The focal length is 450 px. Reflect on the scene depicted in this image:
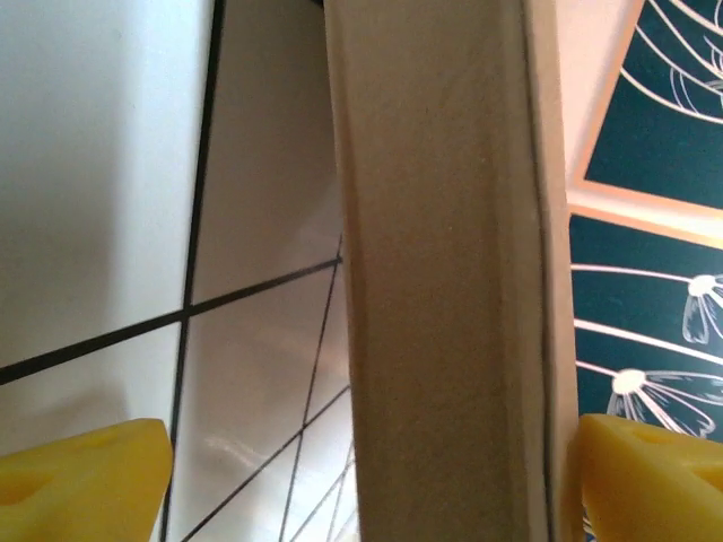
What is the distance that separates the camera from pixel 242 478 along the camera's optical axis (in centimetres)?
19.8

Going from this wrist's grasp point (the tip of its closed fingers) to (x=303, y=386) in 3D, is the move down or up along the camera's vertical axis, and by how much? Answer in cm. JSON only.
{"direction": "down", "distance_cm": 2.3}

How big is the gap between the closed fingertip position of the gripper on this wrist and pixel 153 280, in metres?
0.07

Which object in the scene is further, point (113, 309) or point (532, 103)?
point (113, 309)

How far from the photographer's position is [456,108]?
7.2 cm

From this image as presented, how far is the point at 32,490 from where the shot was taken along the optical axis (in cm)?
7.1

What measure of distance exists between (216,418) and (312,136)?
11.0 cm

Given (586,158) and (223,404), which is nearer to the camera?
(223,404)

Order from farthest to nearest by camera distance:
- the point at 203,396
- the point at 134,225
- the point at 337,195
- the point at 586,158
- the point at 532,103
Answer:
the point at 586,158, the point at 337,195, the point at 203,396, the point at 134,225, the point at 532,103

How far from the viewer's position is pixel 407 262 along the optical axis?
7.6cm

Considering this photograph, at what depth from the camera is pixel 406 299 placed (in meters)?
0.08

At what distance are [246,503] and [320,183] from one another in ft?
0.50

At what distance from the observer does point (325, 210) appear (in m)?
0.20

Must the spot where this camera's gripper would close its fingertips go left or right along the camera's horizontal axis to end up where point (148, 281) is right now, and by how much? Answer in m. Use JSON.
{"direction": "left", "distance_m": 0.057}

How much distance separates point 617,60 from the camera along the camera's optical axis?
52.3cm

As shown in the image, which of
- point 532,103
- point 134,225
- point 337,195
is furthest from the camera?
point 337,195

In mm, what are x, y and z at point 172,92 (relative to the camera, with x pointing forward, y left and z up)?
(103, 44, 43)

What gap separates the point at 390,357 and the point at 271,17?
105 mm

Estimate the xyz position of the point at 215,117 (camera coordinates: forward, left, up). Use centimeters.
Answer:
(11.8, 3.9, 4.2)

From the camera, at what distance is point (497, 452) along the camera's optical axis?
75 millimetres

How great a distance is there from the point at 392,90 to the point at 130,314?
8.4 centimetres

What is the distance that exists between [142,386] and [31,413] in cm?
3.0

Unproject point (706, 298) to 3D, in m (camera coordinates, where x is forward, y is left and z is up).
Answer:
(0.532, -0.416, -0.028)

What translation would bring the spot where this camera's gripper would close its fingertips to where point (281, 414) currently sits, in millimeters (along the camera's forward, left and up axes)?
(124, 41, -33)

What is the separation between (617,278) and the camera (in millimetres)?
565

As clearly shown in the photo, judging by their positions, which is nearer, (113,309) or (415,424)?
(415,424)
